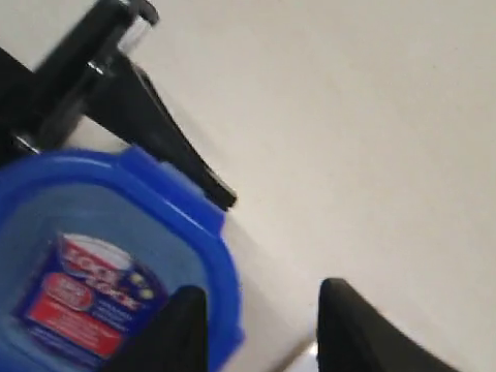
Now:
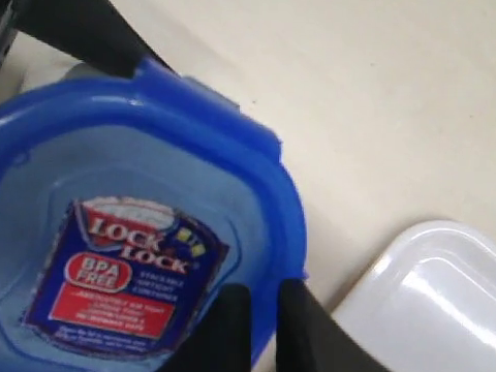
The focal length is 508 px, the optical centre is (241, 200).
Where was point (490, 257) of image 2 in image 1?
hidden
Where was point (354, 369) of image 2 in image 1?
on the gripper
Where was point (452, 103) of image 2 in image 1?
[376, 215]
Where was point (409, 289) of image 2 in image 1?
out of view
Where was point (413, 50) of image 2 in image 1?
[353, 169]
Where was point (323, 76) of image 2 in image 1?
[282, 176]
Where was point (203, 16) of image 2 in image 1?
[195, 112]
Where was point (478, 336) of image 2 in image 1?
out of view
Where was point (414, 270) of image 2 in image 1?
hidden
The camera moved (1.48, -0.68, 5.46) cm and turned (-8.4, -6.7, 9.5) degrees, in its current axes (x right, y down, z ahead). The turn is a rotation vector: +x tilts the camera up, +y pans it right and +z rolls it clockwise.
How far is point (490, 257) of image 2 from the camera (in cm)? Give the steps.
Match in image 1: hidden, so can't triangulate
Depth ≈ 25.3 cm
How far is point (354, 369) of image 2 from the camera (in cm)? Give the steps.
Match in image 1: it moves with the camera, so can't triangulate
Depth ≈ 7.7 cm
